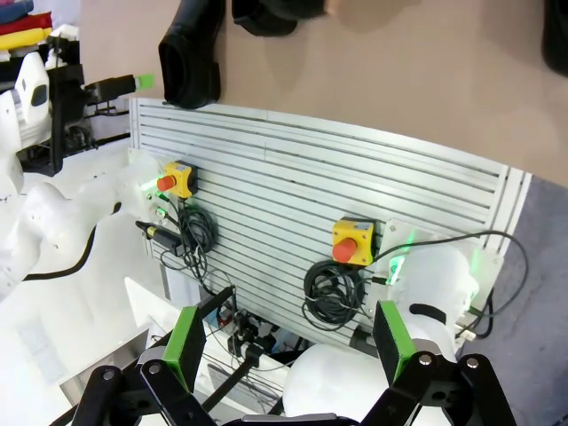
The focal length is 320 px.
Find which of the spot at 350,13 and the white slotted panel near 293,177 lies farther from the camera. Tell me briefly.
That's the white slotted panel near 293,177.
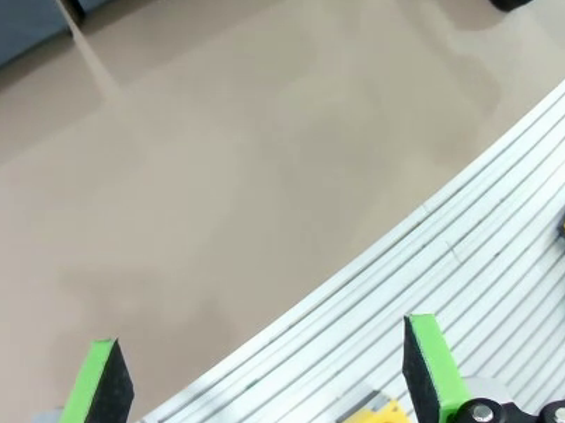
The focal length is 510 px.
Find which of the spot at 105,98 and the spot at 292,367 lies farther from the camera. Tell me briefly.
That's the spot at 292,367.
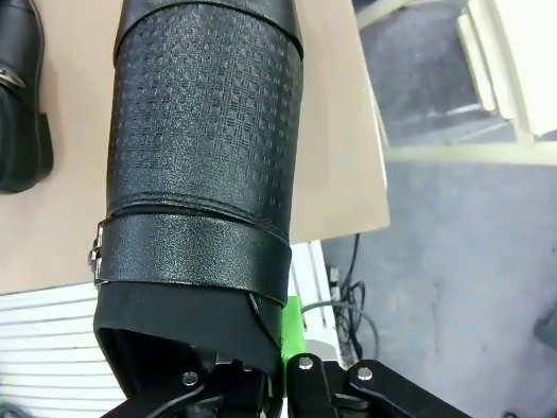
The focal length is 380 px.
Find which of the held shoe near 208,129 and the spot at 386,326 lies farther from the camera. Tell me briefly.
That's the spot at 386,326.
